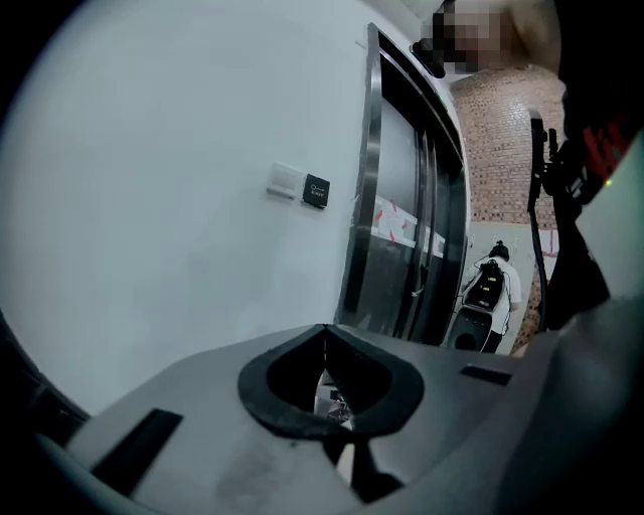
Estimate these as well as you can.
Question: I'd like to know the distance between the spot at [249, 201] and the wall switch near [299, 185]. Measure in cm.
Answer: 15.1

Question: Pick the nearer of the spot at [229, 269] and the wall switch near [299, 185].
Answer: spot at [229, 269]

Question: If I'm looking through this camera, how far away is the spot at [296, 256] (cm)?
Answer: 44.3

Question: Tell me how far it is between the spot at [218, 234] and the spot at [229, 269]. Measure in cm.
Answer: 8.9

Question: what is the distance from camera to the spot at [393, 194] minus the distance to the spot at [218, 234]
Measure in cm.
Answer: 64.9

